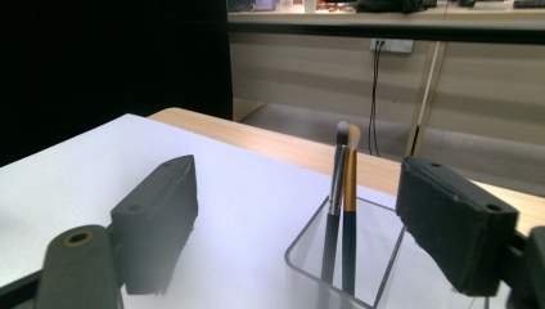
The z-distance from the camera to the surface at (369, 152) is 158.0 cm.
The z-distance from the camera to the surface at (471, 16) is 103.3 cm.
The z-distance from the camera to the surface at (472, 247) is 6.7 cm.
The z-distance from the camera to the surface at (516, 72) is 107.2 cm.
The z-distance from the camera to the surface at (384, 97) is 136.7 cm.
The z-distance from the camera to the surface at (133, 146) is 44.3 cm.
